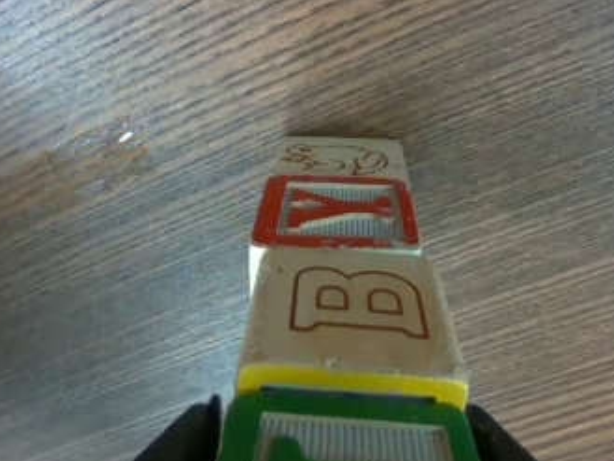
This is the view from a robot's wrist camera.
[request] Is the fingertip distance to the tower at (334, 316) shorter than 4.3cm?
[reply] Yes.
